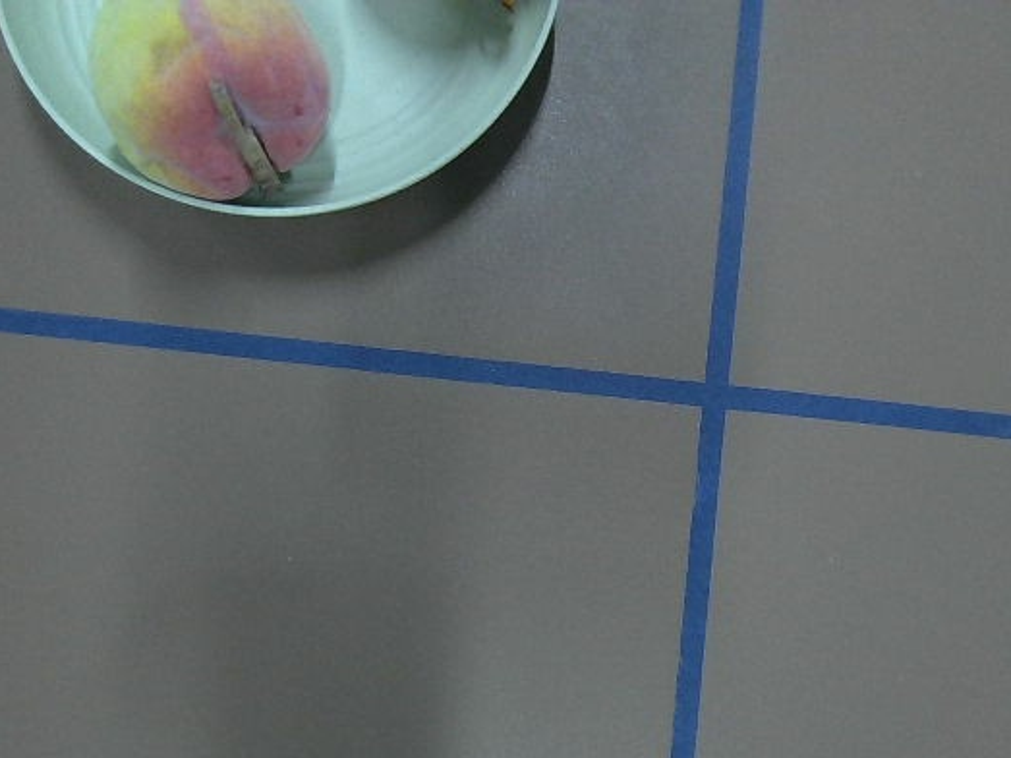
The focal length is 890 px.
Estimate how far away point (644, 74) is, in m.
0.382
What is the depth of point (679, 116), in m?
0.381
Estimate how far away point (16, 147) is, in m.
0.373
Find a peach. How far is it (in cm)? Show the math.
Position in the image: (213, 87)
Opposite edges: (97, 100), (329, 100)
Apparent span = 329 − 97 = 232 px
True span ≈ 8.0 cm
Depth = focal length × true span / apparent span = 890 × 8.0 / 232 = 30.7 cm
